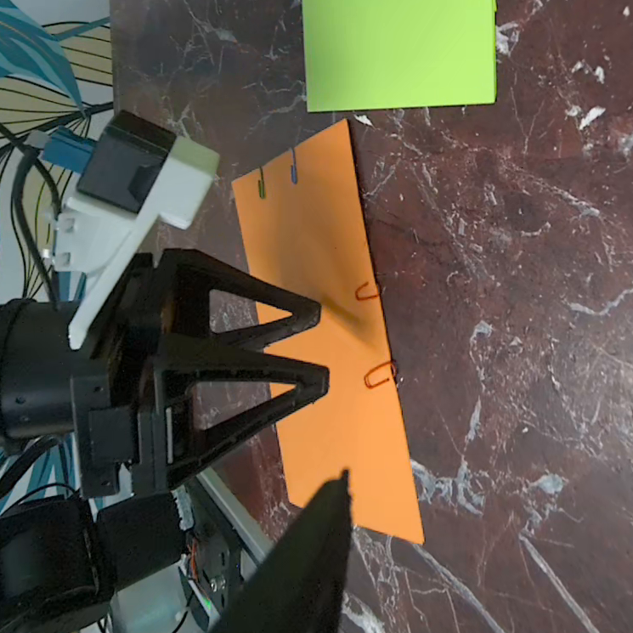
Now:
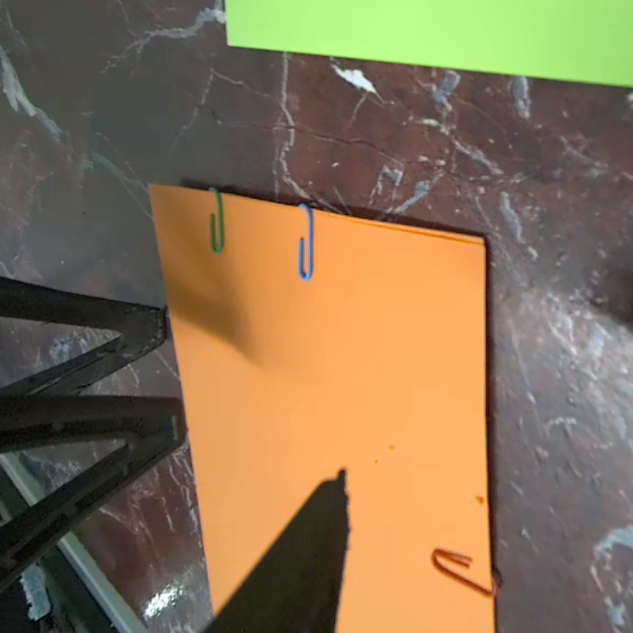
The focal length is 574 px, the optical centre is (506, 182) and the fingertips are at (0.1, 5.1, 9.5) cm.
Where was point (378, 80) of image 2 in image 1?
[372, 118]
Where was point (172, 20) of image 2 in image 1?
[281, 103]
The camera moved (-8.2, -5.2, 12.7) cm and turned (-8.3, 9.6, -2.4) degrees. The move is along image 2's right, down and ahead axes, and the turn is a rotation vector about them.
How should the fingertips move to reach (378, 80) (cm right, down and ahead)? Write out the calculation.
Same point in image 1: (372, 118)
Lens distortion: small
Without the rotation = (372, 118) rotated by (8.3, -9.6, 2.4) degrees = (265, 17)
Shift in x = 265 - 378 = -113 px
Pixels from centre = 265 - 506 = -241 px
Depth = (focal length · move right - pixels from centre · move ahead) / shift = (574 · (-8.2) - (-241) · 12.7) / (-113) = (-4706.8 - (-3060.7)) / (-113) = -1646.1 / (-113) = 14.6 cm
Right of the camera ≈ -3.3 cm
Down from the camera ≈ -2.4 cm
Offset = (right, down, depth) - fingertips = (-3.3, -2.4, 14.6) - (0.1, 5.1, 9.5) = (-3.4, -7.5, 5.1) cm
Would closing now pinch that exact spot? no
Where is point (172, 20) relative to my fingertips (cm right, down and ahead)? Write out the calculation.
Same point in image 1: (281, 103)
Lens distortion: small
Without the rotation = (281, 103) rotated by (8.3, -9.6, 2.4) degrees = (156, -8)
Shift in y = -8 - 20 = -28 px
Pixels from centre = -8 - 182 = -190 px
Depth = (focal length · move down - pixels from centre · move ahead) / shift = (574 · (-5.2) - (-190) · 12.7) / (-28) = (-2984.8 - (-2413)) / (-28) = -571.8 / (-28) = 20.4 cm
Right of the camera ≈ -11.9 cm
Down from the camera ≈ -5.4 cm
Offset = (right, down, depth) - fingertips = (-11.9, -5.4, 20.4) - (0.1, 5.1, 9.5) = (-12.0, -10.5, 10.9) cm
Would closing now pinch that exact spot? no
